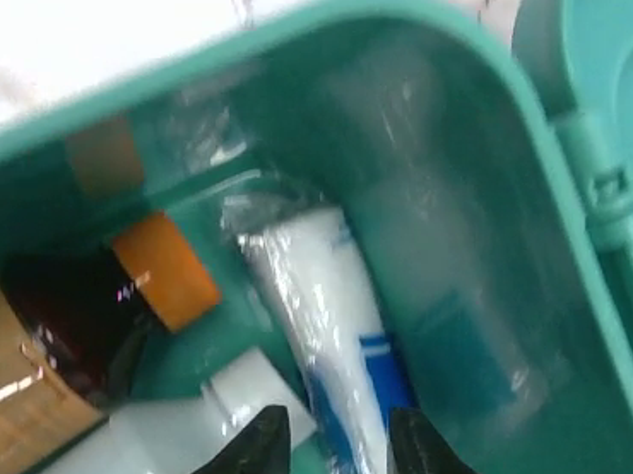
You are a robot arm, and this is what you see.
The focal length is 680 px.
Would the claim 'the white bottle at [151, 444] sits to the left of the brown bottle at [11, 370] from the camera's view' be accurate?
No.
If the picture were rotated 90 degrees to the left, would the brown bottle at [11, 370] sit above or below the orange cap at [178, 288]?
Below.
As a diptych made by cutting this image in two, which panel shows the white bottle at [151, 444], right or left?
Left.
Trimming the image upward from its lower edge, which of the white bottle at [151, 444] or the brown bottle at [11, 370] is the first to be trimmed off?
The white bottle.
